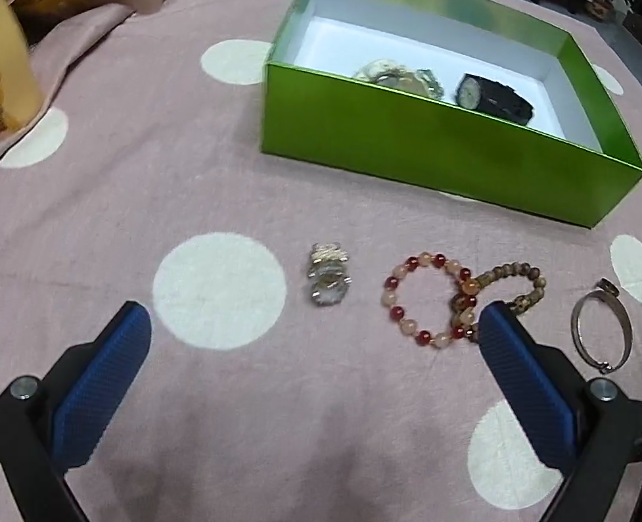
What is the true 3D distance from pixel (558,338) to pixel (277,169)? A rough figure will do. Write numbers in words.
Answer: Twenty-two centimetres.
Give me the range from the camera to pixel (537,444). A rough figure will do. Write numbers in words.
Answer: Seven centimetres.
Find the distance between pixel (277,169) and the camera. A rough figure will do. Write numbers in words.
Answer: Twenty-six centimetres.
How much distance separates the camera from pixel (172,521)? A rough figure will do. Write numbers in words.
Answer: Fifteen centimetres.
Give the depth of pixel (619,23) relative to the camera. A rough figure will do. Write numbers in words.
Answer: One hundred ninety-one centimetres.
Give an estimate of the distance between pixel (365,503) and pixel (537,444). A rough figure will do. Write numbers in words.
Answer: Thirteen centimetres.
